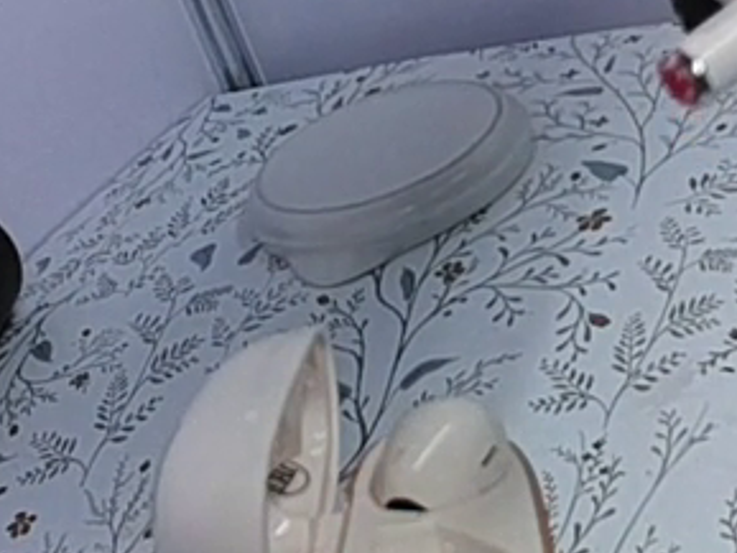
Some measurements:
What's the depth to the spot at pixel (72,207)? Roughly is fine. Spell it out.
Seventy centimetres.

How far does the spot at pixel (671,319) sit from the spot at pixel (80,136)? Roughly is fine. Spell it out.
Fifty-four centimetres.

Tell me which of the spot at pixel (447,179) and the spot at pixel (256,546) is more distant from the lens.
The spot at pixel (447,179).

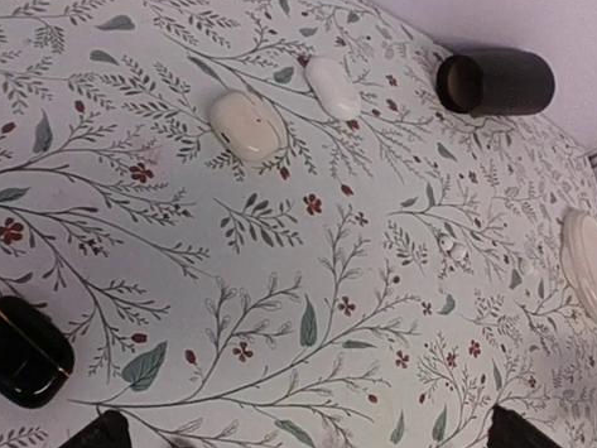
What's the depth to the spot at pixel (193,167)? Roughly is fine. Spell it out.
Twenty-eight centimetres.

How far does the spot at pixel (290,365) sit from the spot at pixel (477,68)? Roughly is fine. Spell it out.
Thirty-eight centimetres.

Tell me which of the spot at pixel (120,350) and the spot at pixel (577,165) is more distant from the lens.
The spot at pixel (577,165).

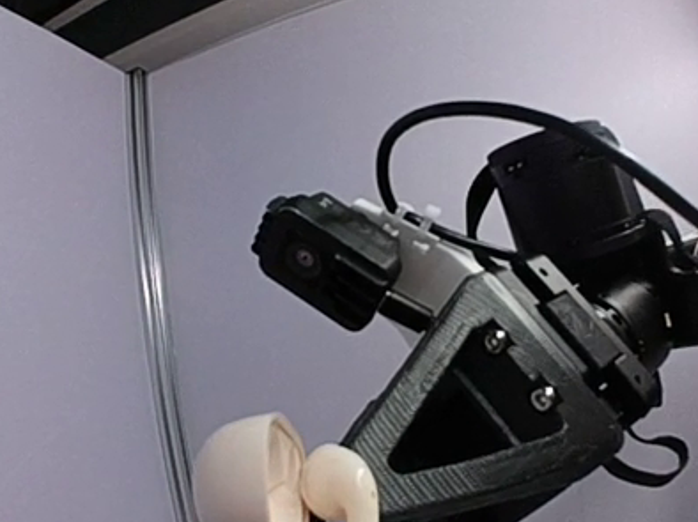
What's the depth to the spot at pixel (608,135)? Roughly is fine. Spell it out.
Twenty-six centimetres.

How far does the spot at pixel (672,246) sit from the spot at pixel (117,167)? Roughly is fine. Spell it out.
Eighty-five centimetres.

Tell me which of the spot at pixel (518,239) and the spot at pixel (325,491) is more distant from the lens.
The spot at pixel (518,239).

